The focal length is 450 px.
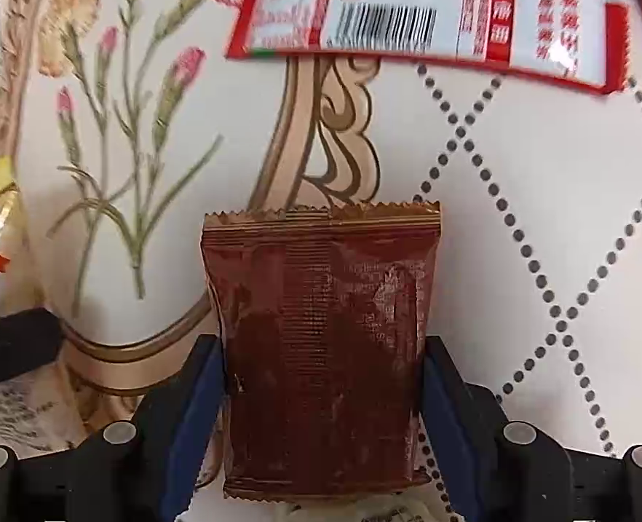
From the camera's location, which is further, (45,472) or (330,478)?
(330,478)

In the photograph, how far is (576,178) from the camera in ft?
0.367

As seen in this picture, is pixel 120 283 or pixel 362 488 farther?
pixel 120 283

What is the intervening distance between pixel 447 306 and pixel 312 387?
4.4cm

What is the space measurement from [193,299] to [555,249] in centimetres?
12.0

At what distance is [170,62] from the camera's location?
0.155 meters

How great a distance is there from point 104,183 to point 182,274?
0.053 metres

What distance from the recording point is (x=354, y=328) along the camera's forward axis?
0.111m

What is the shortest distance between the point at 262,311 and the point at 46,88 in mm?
157

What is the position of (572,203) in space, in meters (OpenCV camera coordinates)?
(0.071, -0.015, 0.112)

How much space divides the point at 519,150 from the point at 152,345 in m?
0.144

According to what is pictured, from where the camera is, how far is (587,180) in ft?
0.363

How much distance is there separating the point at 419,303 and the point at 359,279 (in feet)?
0.053

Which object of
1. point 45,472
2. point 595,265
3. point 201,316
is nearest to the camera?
point 45,472

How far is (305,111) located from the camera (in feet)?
0.459

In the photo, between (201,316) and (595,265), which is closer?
(595,265)

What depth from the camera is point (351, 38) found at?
5.19 inches

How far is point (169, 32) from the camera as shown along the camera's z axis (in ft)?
0.506

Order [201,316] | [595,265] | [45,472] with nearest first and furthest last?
[45,472]
[595,265]
[201,316]

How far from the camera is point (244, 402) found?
0.380ft

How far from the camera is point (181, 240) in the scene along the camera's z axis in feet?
0.514

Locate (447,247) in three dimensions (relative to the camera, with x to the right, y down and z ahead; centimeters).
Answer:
(3.6, -0.3, 12.4)

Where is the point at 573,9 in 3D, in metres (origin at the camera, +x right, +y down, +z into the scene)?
(0.082, -0.079, 0.110)
